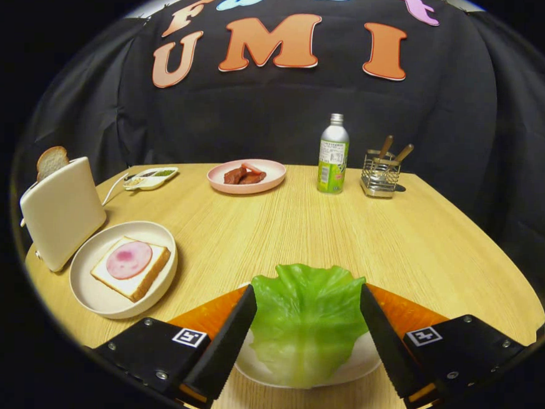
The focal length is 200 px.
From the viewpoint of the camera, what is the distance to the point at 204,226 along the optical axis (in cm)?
35.6

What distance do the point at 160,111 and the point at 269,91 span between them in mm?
564

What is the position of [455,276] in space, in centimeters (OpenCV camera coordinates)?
(25.1, 11.9, 18.3)

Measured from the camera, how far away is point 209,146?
0.831 metres

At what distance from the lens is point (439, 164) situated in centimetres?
58.1

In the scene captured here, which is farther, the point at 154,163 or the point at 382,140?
the point at 154,163

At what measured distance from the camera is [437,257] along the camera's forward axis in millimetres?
231

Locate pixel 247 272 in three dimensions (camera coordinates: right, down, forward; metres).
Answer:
(-0.034, 0.098, 0.245)

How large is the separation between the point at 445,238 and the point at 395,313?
1.010 ft

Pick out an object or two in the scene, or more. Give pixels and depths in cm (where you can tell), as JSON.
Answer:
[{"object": "green-labelled bottle", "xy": [333, 157], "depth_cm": 42.3}, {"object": "wooden table", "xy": [404, 247], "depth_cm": 26.8}, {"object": "cream plate", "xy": [91, 297]}, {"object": "cream toaster", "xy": [60, 213]}, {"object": "round pink ham slice", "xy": [128, 259]}, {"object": "small white dish", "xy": [149, 177], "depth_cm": 55.9}]

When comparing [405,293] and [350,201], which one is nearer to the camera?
[405,293]

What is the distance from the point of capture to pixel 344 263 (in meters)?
0.250

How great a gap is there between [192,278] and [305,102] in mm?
698

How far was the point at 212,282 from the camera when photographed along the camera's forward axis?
0.745 feet

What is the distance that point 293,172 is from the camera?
2.094 ft

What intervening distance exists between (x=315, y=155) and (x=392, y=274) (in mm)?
616

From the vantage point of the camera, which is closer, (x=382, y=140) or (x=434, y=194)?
(x=434, y=194)

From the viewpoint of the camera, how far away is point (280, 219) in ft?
1.224
